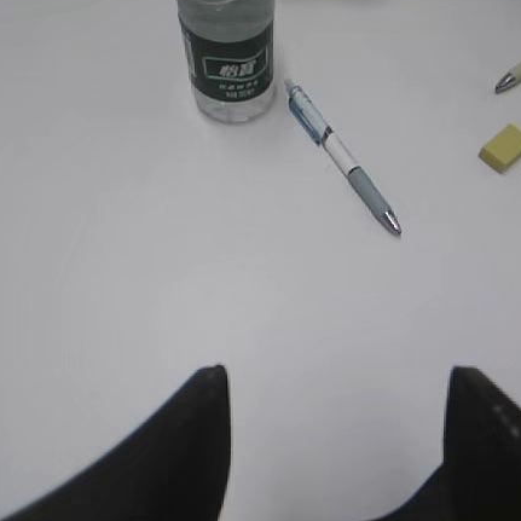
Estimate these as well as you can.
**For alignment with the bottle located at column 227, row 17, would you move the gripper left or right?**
Left.

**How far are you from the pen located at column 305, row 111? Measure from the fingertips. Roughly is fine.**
33 cm.

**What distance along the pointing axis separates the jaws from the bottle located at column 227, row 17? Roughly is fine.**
26 cm.

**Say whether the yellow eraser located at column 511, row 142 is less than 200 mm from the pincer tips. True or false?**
False.

